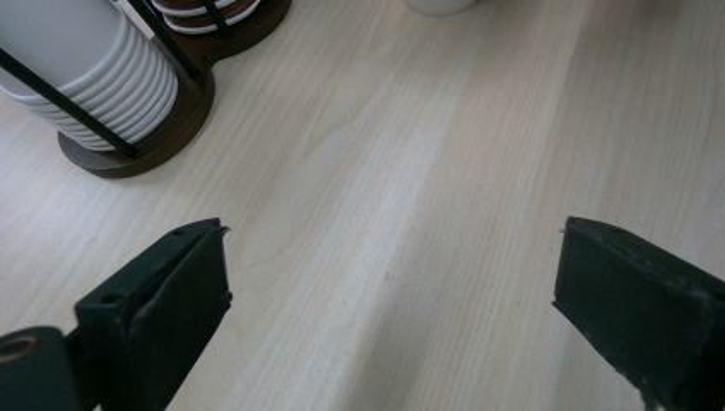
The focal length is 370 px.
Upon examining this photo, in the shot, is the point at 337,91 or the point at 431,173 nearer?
the point at 431,173

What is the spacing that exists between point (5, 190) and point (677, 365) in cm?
34.2

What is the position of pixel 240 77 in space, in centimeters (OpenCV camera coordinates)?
(-8.2, -8.6, 24.8)

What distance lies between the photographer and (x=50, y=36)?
0.548 ft

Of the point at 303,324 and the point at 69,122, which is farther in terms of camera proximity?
the point at 69,122

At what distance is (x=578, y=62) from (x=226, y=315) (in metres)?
0.23

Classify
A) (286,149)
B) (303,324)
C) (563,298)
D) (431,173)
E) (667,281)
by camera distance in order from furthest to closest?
(286,149) > (431,173) > (303,324) > (563,298) > (667,281)

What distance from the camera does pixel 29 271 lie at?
0.21 meters

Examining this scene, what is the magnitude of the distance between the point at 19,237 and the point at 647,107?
14.20 inches

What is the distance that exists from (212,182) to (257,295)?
76 mm

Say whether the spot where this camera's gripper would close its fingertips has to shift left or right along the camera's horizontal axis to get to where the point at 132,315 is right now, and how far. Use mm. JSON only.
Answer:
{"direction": "left", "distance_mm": 47}

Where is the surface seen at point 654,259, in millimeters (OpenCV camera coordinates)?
(53, 10, 67)

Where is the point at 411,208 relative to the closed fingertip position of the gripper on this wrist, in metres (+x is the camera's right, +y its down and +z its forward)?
(0.015, -0.006, 0.073)

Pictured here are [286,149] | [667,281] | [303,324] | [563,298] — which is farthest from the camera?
[286,149]

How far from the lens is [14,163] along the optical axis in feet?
0.83

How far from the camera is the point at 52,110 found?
0.19 metres

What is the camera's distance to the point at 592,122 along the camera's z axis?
18.8 centimetres

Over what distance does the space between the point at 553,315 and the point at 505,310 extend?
19 millimetres

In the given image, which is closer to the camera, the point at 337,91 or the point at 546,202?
the point at 546,202

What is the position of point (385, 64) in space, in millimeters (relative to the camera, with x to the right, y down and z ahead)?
(14, -88, 230)

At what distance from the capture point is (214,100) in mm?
243

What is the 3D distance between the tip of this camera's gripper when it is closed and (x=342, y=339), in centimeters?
7.6

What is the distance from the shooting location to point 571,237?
0.262 ft

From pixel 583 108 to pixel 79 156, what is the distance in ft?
0.96

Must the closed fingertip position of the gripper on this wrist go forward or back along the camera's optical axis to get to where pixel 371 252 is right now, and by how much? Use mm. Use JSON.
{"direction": "forward", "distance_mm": 67}

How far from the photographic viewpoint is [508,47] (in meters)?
0.22

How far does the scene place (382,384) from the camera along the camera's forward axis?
0.508 feet
